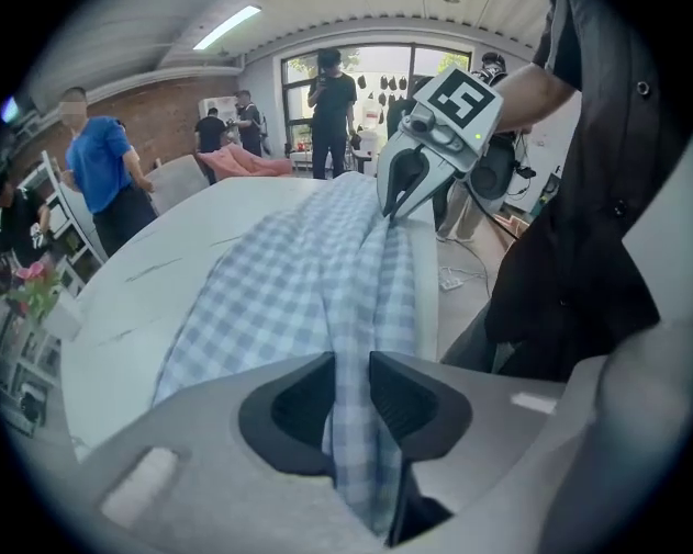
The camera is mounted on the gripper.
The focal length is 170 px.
Q: The surface at x=387, y=235 is how far from the camera? Give it in centimetres. Digits only.
A: 20.7
Q: From where this photo was taken, how far away is the surface at x=305, y=227? Give it in centimetres. Digits only.
A: 22.1
Q: What's the depth of the surface at x=325, y=237 in this frame? Give it in centimetres. Digits only.
A: 21.0
Q: Which is closest to the camera between the surface at x=477, y=239 and the surface at x=348, y=385?
A: surface at x=348, y=385
Q: Camera distance of the surface at x=361, y=218? Give it in centimetres. Digits only.
A: 22.4
Q: Need depth of the surface at x=432, y=359 from the camera. Give it in centimetres. Digits only.
A: 11.3
